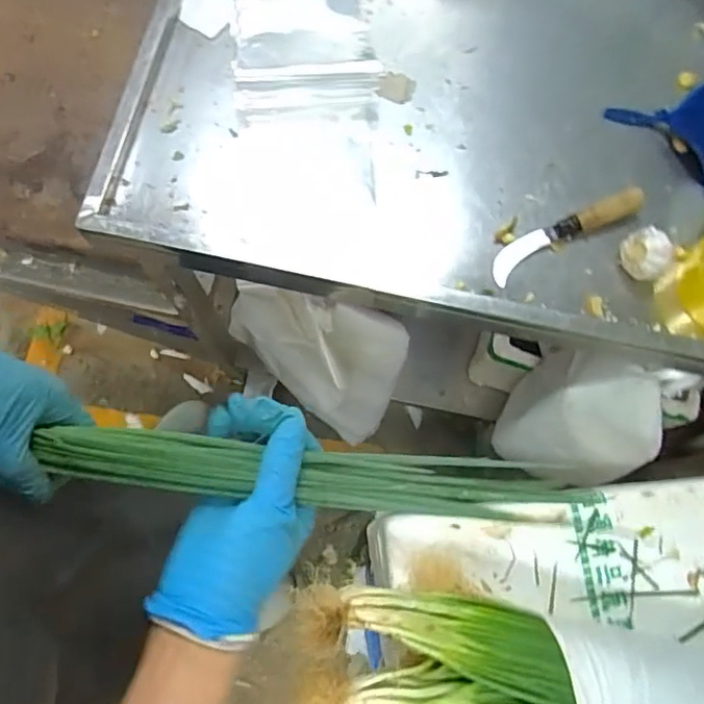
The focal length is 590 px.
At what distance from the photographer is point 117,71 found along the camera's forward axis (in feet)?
3.137

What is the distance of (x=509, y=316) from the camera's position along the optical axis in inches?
23.65

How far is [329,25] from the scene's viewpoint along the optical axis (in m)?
0.691

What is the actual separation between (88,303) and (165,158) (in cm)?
50.4

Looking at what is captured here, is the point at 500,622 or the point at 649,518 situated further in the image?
the point at 649,518

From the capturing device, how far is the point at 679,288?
0.639m

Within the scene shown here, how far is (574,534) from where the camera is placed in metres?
0.687

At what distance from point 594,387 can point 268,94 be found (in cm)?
52.7

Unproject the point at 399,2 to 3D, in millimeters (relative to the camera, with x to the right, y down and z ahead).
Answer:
(58, -426, 717)

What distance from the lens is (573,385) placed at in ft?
2.501

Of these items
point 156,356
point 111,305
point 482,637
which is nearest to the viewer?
point 482,637

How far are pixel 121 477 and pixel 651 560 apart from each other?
1.984ft

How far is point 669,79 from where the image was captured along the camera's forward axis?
69.1 cm

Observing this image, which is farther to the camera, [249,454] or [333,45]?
[333,45]

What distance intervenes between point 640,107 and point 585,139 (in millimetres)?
81

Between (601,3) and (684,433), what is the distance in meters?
0.837

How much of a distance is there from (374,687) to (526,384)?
24.11 inches

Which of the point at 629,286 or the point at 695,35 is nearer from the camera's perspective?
the point at 629,286

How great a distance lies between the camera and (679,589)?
26.77 inches

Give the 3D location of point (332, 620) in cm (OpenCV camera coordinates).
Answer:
(-1.7, 23.1, 50.6)

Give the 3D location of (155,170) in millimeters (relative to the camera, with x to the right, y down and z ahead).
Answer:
(-217, -201, 650)

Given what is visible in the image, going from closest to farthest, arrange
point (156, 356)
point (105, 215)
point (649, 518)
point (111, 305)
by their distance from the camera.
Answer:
point (105, 215) < point (649, 518) < point (111, 305) < point (156, 356)

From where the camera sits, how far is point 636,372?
690mm
